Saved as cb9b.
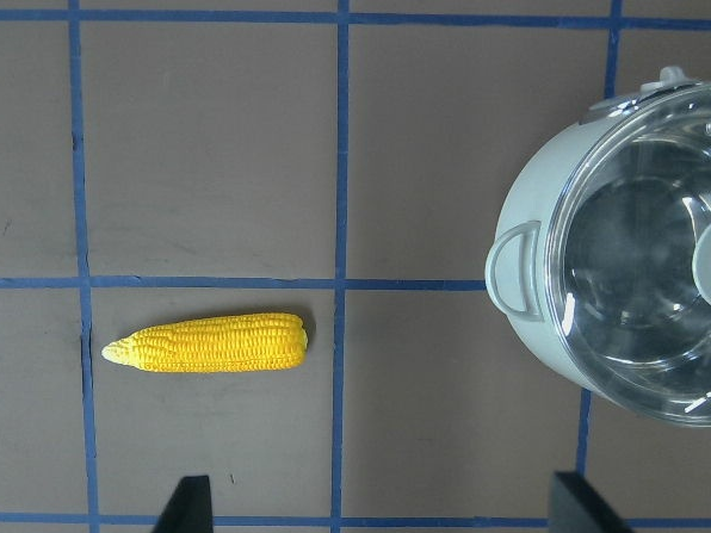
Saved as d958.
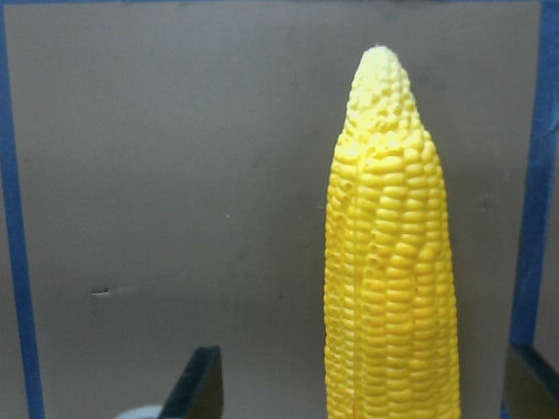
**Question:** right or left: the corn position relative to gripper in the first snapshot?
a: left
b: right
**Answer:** a: left

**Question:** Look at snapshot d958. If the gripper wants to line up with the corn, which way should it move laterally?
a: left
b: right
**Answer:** b: right

